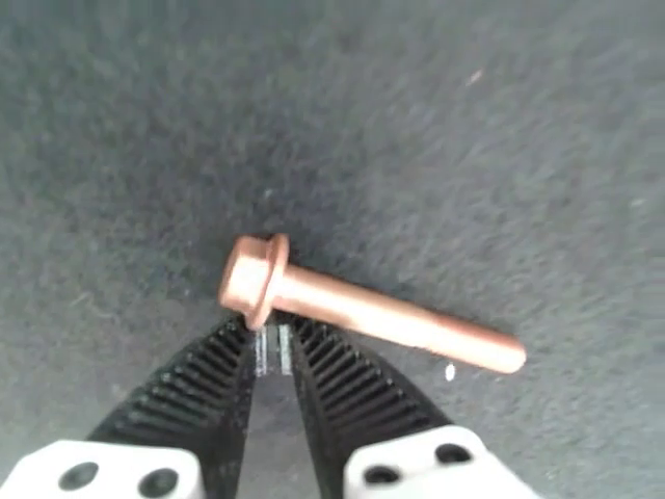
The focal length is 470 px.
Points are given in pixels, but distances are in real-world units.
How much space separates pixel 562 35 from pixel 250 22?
66 mm

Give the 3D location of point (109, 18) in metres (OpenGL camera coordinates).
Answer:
(-0.045, 0.047, -0.100)

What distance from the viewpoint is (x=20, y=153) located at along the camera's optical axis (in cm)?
11.9

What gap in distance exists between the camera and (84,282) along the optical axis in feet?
0.47

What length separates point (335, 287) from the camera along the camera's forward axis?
12.8cm

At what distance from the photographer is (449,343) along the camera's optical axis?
138mm

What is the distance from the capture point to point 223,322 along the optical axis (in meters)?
0.12

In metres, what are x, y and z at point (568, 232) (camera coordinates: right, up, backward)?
(0.066, 0.002, -0.127)

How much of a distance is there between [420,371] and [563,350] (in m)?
0.04

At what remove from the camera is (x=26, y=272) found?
0.460 feet

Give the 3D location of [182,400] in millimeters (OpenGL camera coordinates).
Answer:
(-27, -31, -92)

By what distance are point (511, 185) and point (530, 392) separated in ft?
0.27

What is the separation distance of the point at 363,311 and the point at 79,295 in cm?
8.7

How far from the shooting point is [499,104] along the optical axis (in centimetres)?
10.9

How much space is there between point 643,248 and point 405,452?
0.10 meters

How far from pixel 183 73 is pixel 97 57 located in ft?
0.06

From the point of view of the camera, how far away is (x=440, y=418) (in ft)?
0.29

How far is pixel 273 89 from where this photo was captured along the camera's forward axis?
0.354 ft
